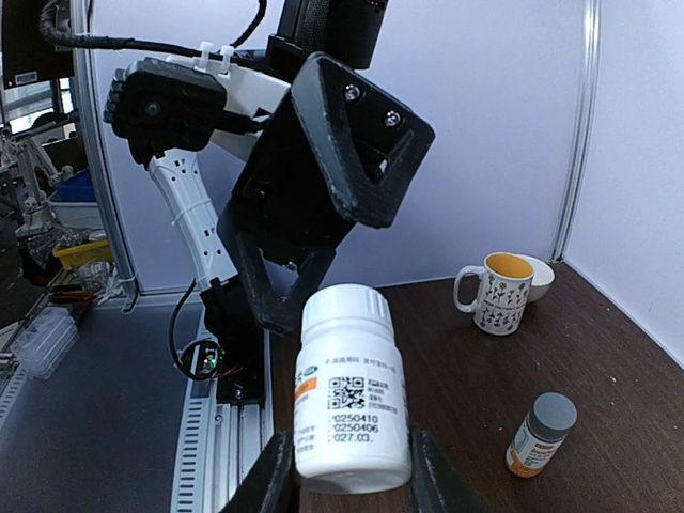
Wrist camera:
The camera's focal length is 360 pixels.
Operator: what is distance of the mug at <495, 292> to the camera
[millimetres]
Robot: 539 millimetres
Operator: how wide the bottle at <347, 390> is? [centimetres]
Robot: 2.9 centimetres
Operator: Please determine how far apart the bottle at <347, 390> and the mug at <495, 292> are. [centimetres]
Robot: 51.3 centimetres
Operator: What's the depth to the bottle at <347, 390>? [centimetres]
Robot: 8.4 centimetres
